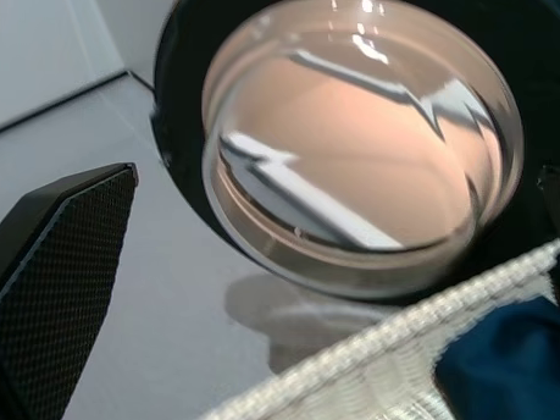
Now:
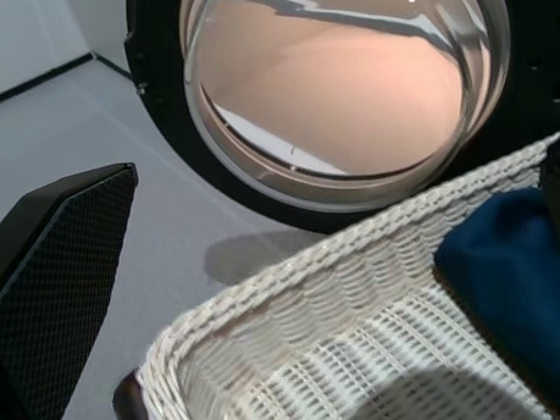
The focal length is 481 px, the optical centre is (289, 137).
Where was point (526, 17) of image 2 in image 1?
[539, 125]
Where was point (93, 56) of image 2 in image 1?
[128, 74]
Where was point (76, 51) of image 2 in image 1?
[112, 68]
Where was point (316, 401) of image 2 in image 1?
out of view
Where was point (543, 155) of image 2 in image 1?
[553, 262]
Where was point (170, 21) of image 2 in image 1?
[193, 101]
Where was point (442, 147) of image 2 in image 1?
[450, 244]
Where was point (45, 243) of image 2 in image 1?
on the gripper
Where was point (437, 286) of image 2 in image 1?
[435, 391]
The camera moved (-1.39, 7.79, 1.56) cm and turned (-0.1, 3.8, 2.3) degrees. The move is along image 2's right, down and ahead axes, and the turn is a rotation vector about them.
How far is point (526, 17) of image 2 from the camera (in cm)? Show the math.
Same point in image 1: (539, 125)
Lens distortion: small
With the camera's turn undone = (539, 125) rotated by (0.1, -3.8, -2.3) degrees = (499, 115)
Disparity in y = 115 - 17 = 98 px
Pixels from centre = 115 - 137 = -22 px
Depth = (focal length * move down - pixels from centre * move ahead) / disparity = (481 * 7.79 - (-22) * 1.56) / 98 = (3746.99 - (-34.32)) / 98 = 3781.31 / 98 = 38.6 cm
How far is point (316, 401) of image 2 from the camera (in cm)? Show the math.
Same point in image 1: out of view, so can't triangulate
Depth: about 28.5 cm
